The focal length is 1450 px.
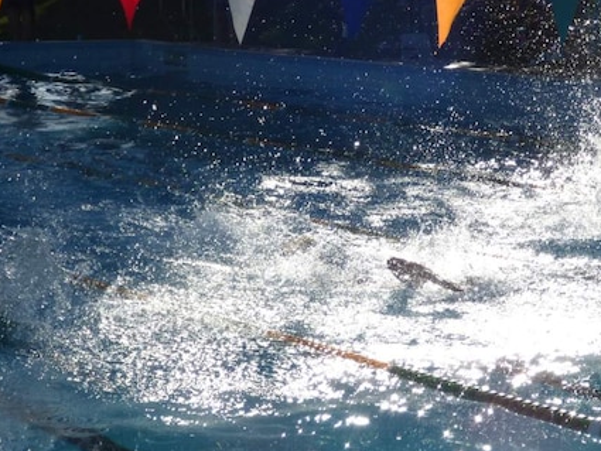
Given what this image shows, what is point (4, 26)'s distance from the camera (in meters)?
19.5

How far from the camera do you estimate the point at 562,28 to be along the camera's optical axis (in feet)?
37.9

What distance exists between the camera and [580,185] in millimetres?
10022

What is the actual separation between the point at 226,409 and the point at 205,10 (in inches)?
603

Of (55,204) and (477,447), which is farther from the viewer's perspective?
(55,204)

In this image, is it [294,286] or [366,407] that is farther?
[294,286]

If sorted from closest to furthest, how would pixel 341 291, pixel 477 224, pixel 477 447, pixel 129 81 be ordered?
pixel 477 447, pixel 341 291, pixel 477 224, pixel 129 81

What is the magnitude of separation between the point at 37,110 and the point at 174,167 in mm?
3220

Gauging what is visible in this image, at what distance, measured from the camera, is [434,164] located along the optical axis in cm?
1103

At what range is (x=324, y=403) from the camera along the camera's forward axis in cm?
550

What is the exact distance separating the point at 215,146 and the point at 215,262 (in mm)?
4271

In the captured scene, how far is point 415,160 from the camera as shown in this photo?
36.9ft

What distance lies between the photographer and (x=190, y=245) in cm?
809

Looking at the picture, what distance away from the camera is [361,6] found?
36.2ft

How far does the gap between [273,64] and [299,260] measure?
363 inches

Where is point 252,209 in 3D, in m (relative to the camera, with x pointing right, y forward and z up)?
(-0.30, 9.13, 0.10)

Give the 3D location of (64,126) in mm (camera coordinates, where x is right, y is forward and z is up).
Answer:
(-2036, 12674, 856)

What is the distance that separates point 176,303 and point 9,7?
12.3 m

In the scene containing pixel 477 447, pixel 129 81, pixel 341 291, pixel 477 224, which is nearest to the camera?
pixel 477 447

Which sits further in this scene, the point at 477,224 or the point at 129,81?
the point at 129,81

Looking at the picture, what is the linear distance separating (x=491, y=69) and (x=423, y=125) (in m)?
2.05

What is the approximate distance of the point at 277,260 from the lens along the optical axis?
7689 mm

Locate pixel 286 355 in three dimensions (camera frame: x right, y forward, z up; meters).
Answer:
(-0.06, 6.04, -0.54)
